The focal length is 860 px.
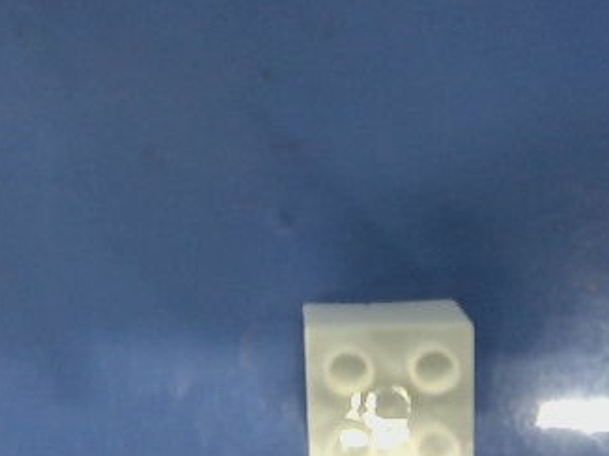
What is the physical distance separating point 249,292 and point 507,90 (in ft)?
0.239

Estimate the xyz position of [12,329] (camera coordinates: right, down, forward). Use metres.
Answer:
(-0.067, 0.023, 0.199)

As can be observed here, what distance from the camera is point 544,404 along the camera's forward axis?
202 millimetres

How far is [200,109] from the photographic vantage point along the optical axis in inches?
7.50

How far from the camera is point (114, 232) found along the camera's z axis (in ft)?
0.640

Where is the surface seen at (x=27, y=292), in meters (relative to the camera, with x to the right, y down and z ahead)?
(-0.064, 0.015, 0.197)

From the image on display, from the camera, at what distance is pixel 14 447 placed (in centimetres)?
20.3

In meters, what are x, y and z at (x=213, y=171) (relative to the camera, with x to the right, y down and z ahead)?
(-0.020, -0.013, 0.193)

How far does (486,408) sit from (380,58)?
84mm

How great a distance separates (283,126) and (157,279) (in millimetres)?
45

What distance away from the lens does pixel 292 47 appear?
0.618 ft

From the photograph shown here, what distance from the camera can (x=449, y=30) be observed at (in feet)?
0.616

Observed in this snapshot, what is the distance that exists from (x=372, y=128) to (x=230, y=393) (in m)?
0.069

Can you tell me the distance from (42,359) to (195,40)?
8.2 centimetres

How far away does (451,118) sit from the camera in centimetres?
19.1

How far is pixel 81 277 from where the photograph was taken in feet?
0.646

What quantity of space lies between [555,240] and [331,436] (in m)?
0.066

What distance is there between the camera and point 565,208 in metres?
0.194
